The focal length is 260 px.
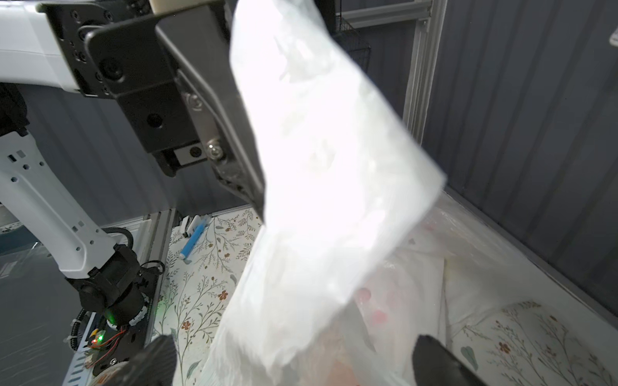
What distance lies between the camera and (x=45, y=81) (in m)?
0.19

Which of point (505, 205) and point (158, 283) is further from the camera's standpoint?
point (505, 205)

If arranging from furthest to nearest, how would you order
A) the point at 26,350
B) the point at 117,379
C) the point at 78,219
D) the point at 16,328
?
the point at 16,328, the point at 26,350, the point at 78,219, the point at 117,379

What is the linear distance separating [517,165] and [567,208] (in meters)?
0.11

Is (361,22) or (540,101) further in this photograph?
(361,22)

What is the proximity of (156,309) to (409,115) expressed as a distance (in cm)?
78.6

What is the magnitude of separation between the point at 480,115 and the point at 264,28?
0.68m

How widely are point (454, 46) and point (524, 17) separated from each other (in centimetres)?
16.5

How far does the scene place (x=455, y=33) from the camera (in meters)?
0.63

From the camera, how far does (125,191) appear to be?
66.9 cm

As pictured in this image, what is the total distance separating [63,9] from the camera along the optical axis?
0.17 meters

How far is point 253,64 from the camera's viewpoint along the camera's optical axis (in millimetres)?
63

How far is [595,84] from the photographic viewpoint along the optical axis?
0.41 meters

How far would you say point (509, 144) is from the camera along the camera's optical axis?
553 mm

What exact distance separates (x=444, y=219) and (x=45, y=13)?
0.63 meters

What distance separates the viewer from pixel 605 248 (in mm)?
429

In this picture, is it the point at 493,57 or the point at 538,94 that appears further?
the point at 493,57

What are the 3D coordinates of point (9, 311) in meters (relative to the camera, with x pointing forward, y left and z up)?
(0.497, 0.614, -0.229)

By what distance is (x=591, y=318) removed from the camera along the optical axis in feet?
1.29

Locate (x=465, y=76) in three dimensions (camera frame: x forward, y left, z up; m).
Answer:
(0.625, -0.359, 0.249)

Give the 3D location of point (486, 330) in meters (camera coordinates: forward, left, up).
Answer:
(0.407, -0.272, -0.198)

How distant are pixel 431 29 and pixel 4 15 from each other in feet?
2.48

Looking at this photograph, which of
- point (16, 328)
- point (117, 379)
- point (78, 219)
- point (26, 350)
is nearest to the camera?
point (117, 379)
